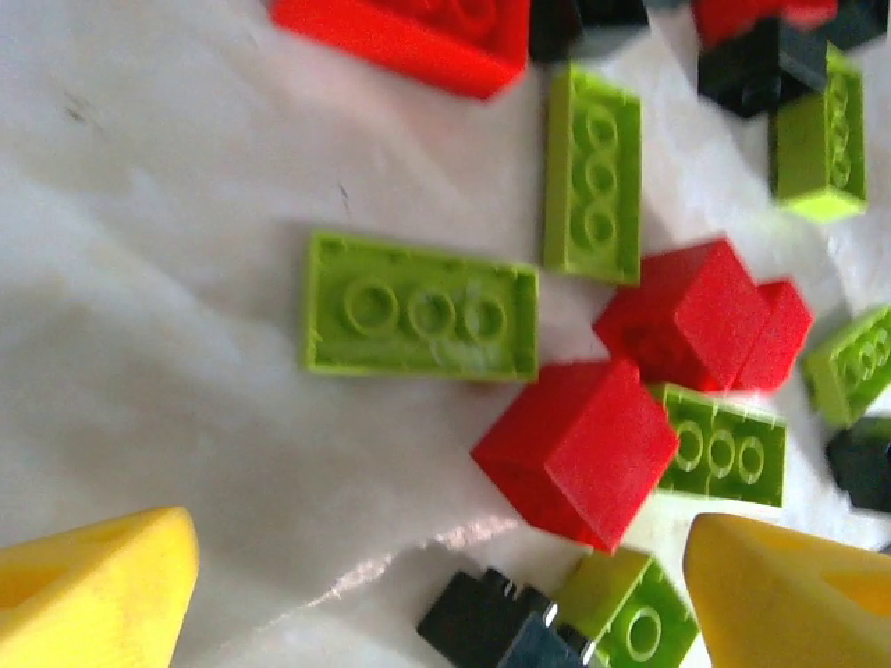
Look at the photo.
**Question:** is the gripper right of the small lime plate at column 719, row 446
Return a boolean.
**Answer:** False

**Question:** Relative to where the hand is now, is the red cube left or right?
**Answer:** Right.

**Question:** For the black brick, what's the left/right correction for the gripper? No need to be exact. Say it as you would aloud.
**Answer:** One centimetre right.

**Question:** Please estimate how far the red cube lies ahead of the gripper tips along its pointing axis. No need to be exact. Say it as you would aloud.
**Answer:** Four centimetres.

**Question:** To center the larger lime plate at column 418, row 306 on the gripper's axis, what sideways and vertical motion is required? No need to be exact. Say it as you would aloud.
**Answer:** One centimetre left, two centimetres up.

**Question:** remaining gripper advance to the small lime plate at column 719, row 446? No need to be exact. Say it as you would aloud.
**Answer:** Eight centimetres.

